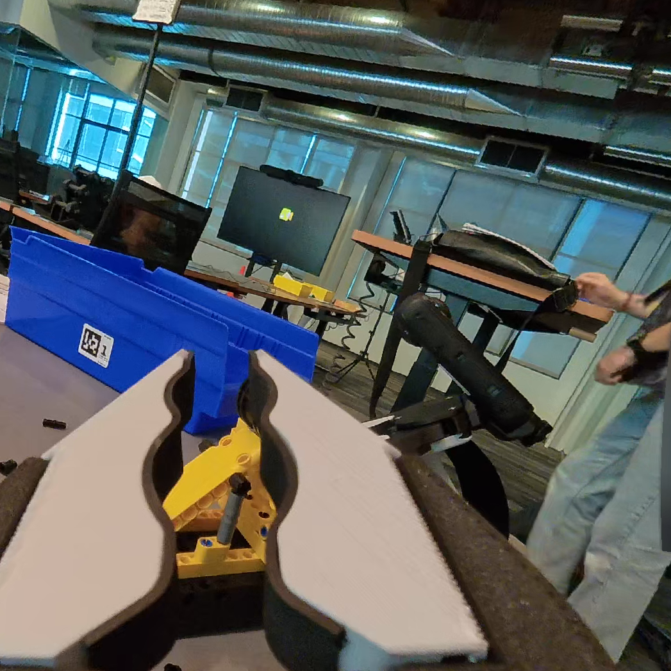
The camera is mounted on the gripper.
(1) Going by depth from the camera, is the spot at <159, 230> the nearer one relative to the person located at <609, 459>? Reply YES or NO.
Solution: NO
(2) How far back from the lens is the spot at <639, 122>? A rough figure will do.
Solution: 4949 mm
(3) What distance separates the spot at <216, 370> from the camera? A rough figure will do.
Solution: 409 mm
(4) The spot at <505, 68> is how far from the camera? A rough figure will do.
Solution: 4731 mm
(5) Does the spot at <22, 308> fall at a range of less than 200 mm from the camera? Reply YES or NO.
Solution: NO
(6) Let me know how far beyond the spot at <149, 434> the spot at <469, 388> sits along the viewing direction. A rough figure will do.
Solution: 282 mm
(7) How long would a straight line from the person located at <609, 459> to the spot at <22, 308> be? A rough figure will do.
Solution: 1669 mm
